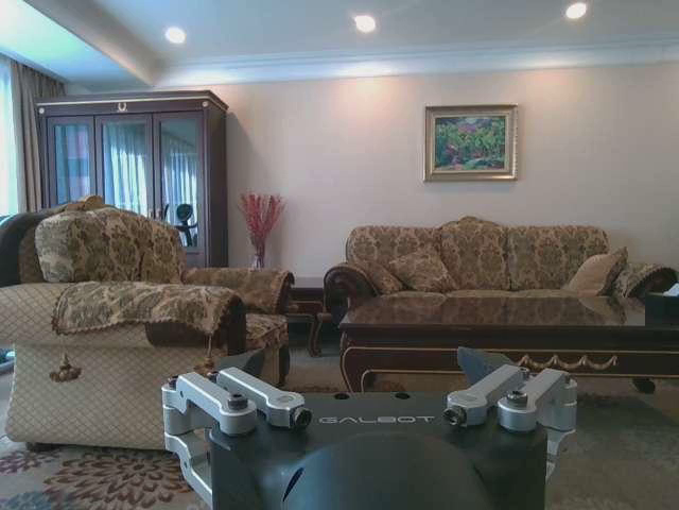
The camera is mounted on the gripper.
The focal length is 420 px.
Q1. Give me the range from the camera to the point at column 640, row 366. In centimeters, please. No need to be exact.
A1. About 151 cm.

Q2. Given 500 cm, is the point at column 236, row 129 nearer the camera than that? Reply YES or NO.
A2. YES.

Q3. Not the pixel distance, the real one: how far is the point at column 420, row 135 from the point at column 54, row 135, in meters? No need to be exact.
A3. About 3.04 m.

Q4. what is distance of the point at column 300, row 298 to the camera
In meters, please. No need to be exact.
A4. About 2.84 m.

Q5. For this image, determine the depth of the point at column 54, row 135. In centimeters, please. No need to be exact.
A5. About 343 cm.

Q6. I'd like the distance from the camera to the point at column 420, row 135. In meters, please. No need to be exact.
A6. About 3.49 m.

